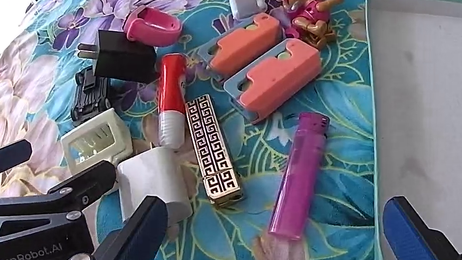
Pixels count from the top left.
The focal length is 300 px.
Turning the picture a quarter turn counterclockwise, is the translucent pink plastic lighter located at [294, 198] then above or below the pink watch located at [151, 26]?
Above.
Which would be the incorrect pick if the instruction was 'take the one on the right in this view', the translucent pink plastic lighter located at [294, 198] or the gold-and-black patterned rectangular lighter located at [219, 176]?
The gold-and-black patterned rectangular lighter.
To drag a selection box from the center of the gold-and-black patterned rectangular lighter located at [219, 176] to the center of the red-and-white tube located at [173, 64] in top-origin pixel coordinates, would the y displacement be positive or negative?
Negative.
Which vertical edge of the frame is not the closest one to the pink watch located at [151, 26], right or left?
Right.
